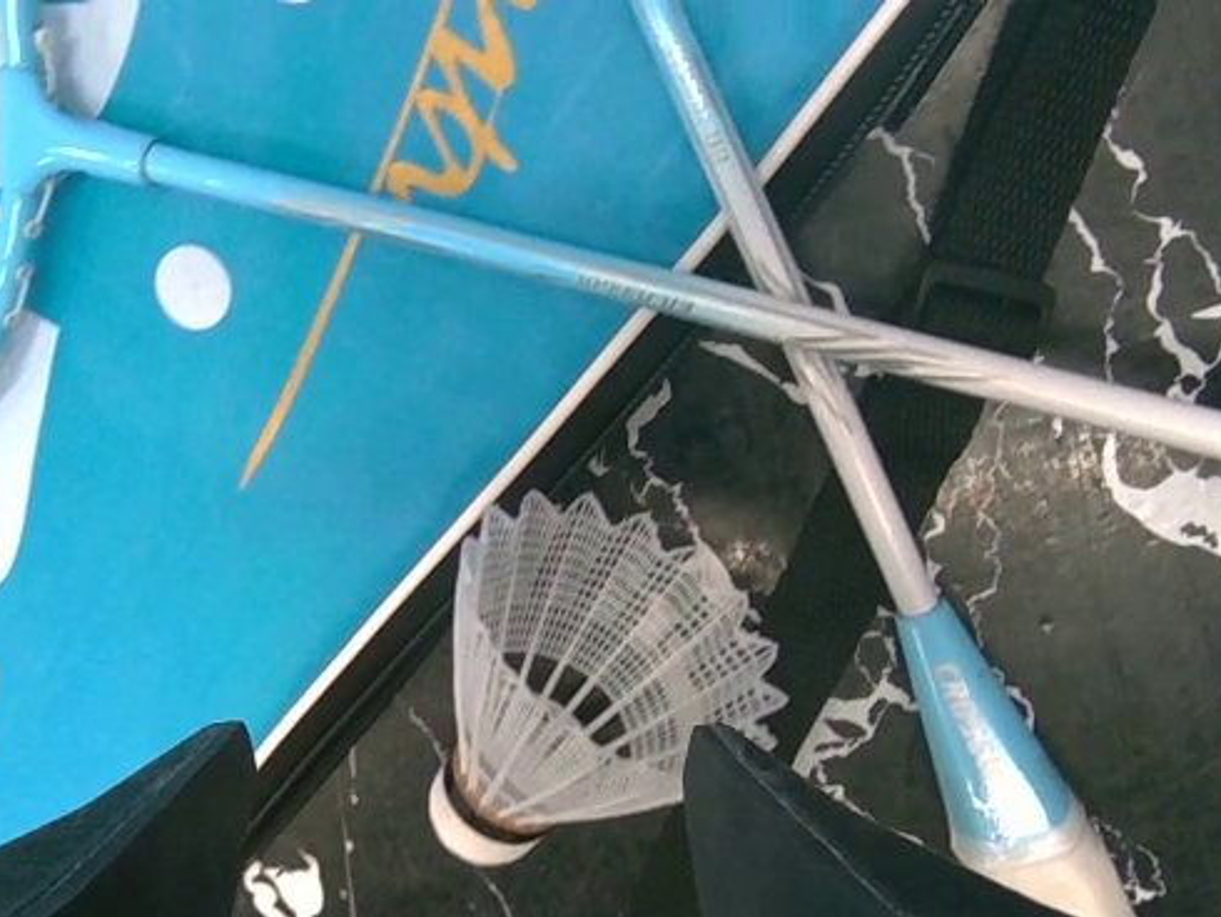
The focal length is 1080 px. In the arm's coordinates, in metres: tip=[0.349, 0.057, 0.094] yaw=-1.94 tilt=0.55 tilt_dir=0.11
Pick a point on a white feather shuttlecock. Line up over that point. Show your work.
White feather shuttlecock: at (611, 654)
Spot straight below the gripper: (575, 569)
Offset right in the image ≈ 0.008 m
Offset up in the image ≈ -0.020 m
Image right, in the arm's axes = (cos(yaw), sin(yaw)) = (cos(-1.94), sin(-1.94)) = (-0.361, -0.933)
Image up, in the arm's axes = (-sin(yaw), cos(yaw)) = (0.933, -0.361)
Move = offset right * image right + offset up * image up = 0.008 * (-0.361, -0.933) + (-0.020) * (0.933, -0.361) = (-0.022, 0.000) m
Goal = tip + move = (0.349, 0.057) + (-0.022, 0.000) = (0.327, 0.057) m
Length of the move = sqrt((-0.022)^2 + 0.000^2) = 0.022 m
Lined up before the move (within 0.02 m)? 0.022 >= 0.02, so no
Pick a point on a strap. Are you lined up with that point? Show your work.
Strap: at (978, 312)
Spot straight below the gripper: (575, 569)
Offset right in the image ≈ 0.067 m
Offset up in the image ≈ 0.053 m
Image right, in the arm's axes = (cos(yaw), sin(yaw)) = (cos(-1.94), sin(-1.94)) = (-0.361, -0.933)
Image up, in the arm's axes = (-sin(yaw), cos(yaw)) = (0.933, -0.361)
Move = offset right * image right + offset up * image up = 0.067 * (-0.361, -0.933) + 0.053 * (0.933, -0.361) = (0.025, -0.082) m
Goal = tip + move = (0.349, 0.057) + (0.025, -0.082) = (0.374, -0.025) m
Length of the move = sqrt(0.025^2 + (-0.082)^2) = 0.086 m
Lined up (within 0.02 m)? 0.086 >= 0.02, so no
